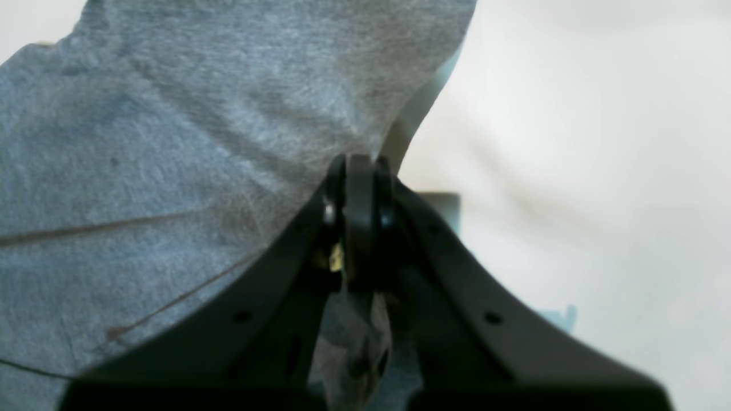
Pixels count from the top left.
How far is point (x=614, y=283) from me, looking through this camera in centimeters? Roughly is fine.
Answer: 16 centimetres.
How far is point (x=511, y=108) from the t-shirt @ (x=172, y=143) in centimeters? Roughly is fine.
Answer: 16 centimetres.
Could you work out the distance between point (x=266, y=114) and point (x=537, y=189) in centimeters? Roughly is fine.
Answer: 14 centimetres.
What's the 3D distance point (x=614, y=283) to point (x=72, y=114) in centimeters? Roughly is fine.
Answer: 28 centimetres.
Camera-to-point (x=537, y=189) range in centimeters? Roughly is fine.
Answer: 16 centimetres.
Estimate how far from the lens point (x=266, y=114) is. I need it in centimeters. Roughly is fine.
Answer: 15 centimetres.
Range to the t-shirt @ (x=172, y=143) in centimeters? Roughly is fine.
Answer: 15 centimetres.
